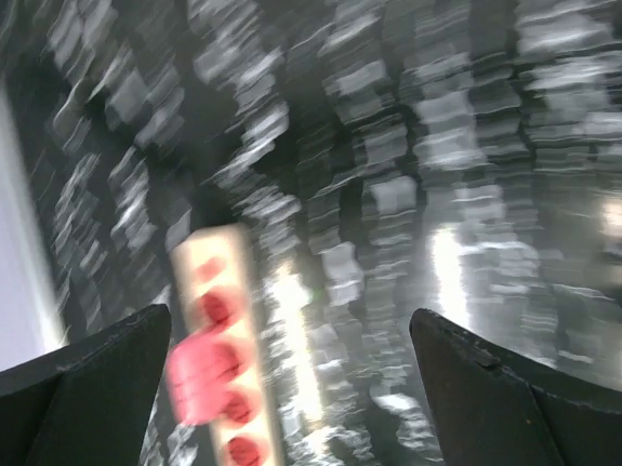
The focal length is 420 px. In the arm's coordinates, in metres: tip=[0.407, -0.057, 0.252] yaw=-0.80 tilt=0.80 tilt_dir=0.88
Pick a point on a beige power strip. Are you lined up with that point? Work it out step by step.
Beige power strip: pixel (212, 260)
Where the gripper would land if lowered vertically: (322, 266)
Offset right in the picture ≈ -0.096 m
Offset up in the picture ≈ 0.005 m
Picture right, in the arm's axes = (cos(yaw), sin(yaw)) = (cos(-0.80), sin(-0.80)) = (0.697, -0.717)
Picture up, in the arm's axes = (-sin(yaw), cos(yaw)) = (0.717, 0.697)
Move = offset right × picture right + offset up × picture up = -0.096 × (0.697, -0.717) + 0.005 × (0.717, 0.697) = (-0.063, 0.072) m
New position = tip + move = (0.407, -0.057) + (-0.063, 0.072) = (0.344, 0.015) m
Distance to move = √((-0.063)² + 0.072²) = 0.096 m
Lined up (within 0.02 m)? 0.096 ≥ 0.02, so no
